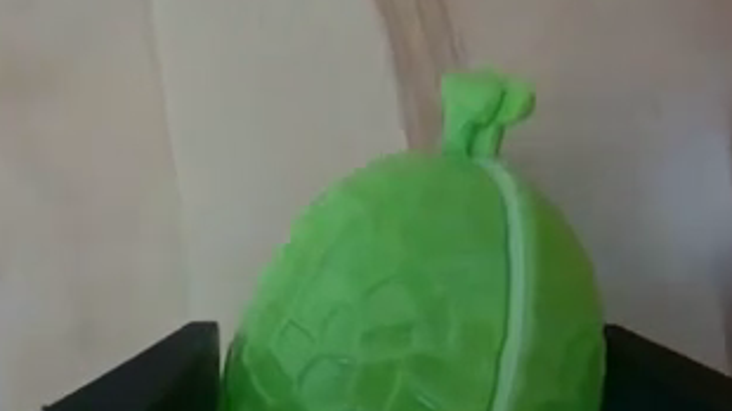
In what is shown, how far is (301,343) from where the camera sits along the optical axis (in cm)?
9.3

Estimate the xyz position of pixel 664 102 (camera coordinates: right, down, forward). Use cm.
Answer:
(4.8, -1.7, 12.6)

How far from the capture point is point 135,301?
0.143 meters

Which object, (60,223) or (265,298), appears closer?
(265,298)

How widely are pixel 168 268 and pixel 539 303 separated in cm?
7.7

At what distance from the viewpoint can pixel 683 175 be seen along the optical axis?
12.4 cm

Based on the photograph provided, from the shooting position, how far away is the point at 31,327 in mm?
147

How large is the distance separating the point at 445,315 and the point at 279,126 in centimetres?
6.3

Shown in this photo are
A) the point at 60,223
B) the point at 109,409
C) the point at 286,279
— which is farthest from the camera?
the point at 60,223

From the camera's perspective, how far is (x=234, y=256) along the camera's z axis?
0.139m

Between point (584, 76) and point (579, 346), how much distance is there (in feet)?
0.174

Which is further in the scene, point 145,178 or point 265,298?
point 145,178

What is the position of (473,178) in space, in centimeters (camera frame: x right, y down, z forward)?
(1.4, -0.3, 10.0)

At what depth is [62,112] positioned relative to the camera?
15.0cm

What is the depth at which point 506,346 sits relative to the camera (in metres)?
0.088

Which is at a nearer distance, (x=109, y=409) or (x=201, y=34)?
(x=109, y=409)

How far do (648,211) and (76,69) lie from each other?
110 millimetres

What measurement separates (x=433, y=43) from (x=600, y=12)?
1.11 inches

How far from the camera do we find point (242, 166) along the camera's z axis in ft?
0.462

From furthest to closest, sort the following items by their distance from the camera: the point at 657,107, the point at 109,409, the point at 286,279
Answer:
the point at 657,107, the point at 286,279, the point at 109,409

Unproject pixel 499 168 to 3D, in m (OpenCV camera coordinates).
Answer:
(0.018, -0.005, 0.103)

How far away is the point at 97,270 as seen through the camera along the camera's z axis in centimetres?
14.5
